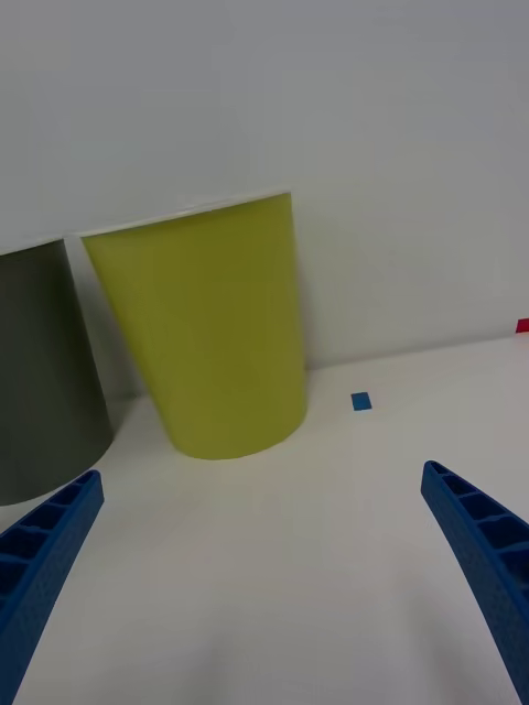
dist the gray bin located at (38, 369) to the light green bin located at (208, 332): 16.5 centimeters.
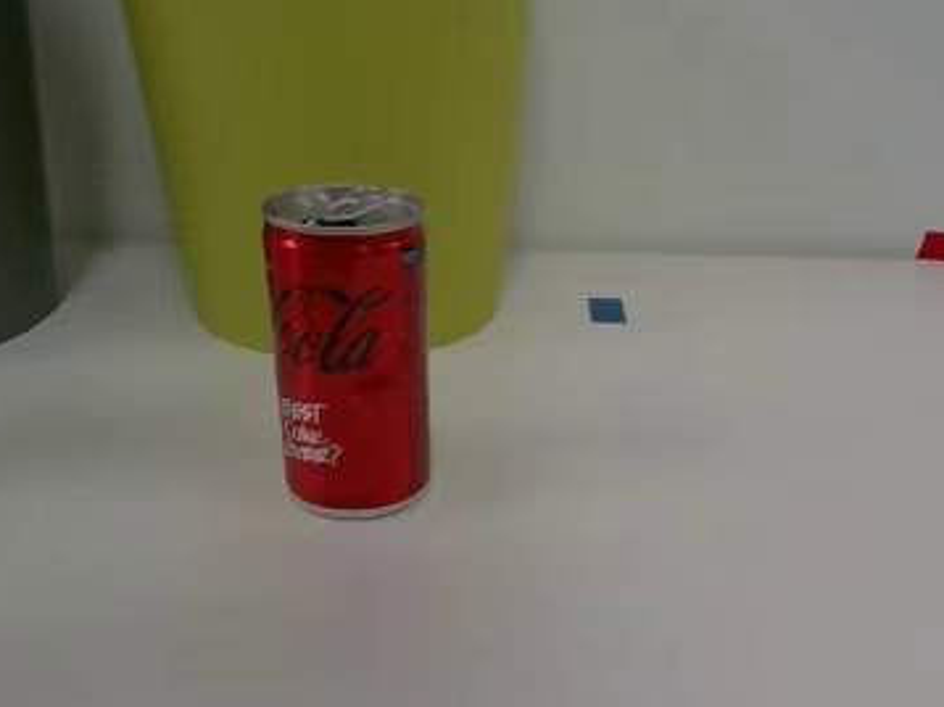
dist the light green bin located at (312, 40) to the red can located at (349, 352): 15.8 centimeters.
